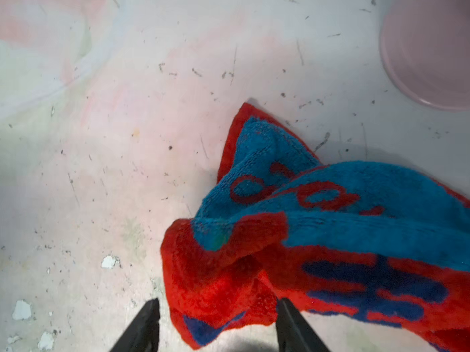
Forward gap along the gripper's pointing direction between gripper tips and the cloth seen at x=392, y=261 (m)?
0.023
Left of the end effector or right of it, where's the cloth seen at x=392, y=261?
right
